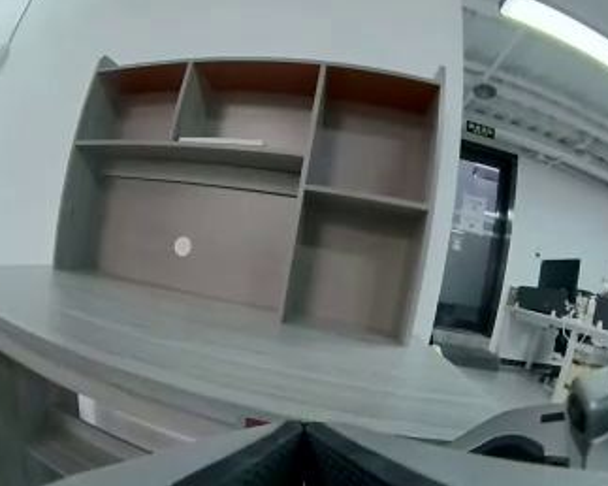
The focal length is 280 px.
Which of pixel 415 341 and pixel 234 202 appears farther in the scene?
pixel 234 202

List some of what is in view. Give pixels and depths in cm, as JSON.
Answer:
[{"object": "desk", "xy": [168, 347], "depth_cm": 30.4}]

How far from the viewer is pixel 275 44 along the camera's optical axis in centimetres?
71.5

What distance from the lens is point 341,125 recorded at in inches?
26.82

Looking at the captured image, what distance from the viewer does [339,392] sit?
0.873 feet

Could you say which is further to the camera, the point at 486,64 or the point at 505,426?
the point at 486,64

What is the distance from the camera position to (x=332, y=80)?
0.610 m

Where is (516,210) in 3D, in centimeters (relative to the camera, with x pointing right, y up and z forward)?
(266.9, 48.6, 314.3)

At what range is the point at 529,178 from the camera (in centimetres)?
314.6

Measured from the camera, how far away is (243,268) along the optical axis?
67.7 centimetres

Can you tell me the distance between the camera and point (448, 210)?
64.9 centimetres

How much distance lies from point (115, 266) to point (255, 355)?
0.601 metres

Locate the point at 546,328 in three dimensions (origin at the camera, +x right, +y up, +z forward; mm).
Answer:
(3125, -998, 2887)

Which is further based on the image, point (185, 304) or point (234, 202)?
point (234, 202)

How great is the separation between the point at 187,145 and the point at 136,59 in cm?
49.5

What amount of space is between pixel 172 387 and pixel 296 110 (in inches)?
26.32

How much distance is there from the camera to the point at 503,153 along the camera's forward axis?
325.8 centimetres

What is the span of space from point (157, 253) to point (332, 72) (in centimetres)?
60.5
